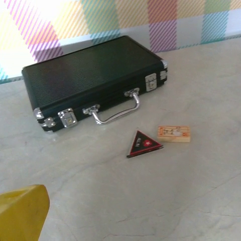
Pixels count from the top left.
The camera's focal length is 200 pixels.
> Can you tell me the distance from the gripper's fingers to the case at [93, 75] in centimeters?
37.4
